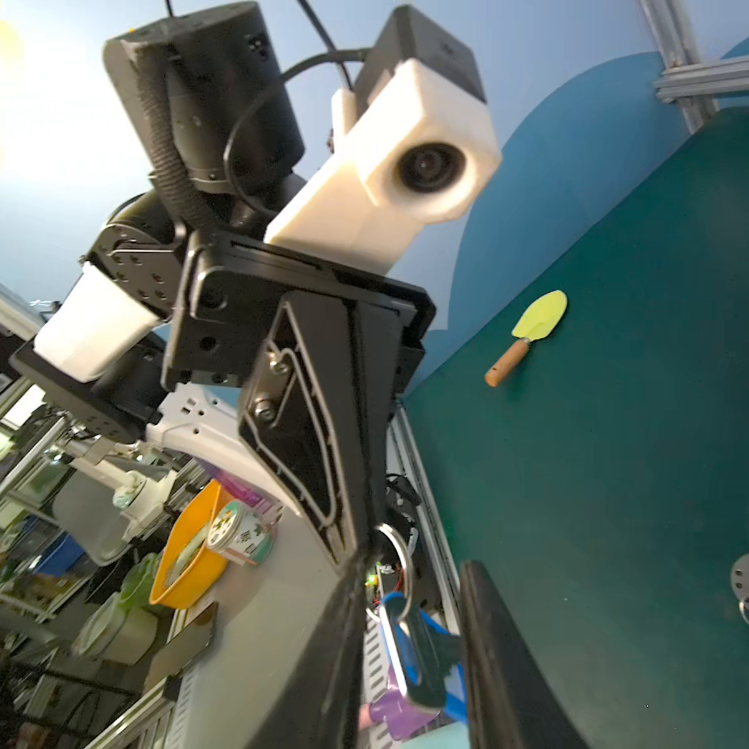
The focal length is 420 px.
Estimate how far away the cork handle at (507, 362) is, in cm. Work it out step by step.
Real size ≈ 9.2 cm
Edge pixels: (488, 383), (528, 339)
Apparent size = √((528 - 488)² + (383 - 339)²) = 59 px
Depth = focal length × real size / apparent size = 420 × 9.2 / 59 = 65.5 cm
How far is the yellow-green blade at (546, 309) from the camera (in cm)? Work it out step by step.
Real size ≈ 9.2 cm
Edge pixels: (526, 338), (560, 291)
Apparent size = √((560 - 526)² + (338 - 291)²) = 58 px
Depth = focal length × real size / apparent size = 420 × 9.2 / 58 = 66.6 cm
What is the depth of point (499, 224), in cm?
74.2
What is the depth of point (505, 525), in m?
0.477
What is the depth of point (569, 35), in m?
0.662
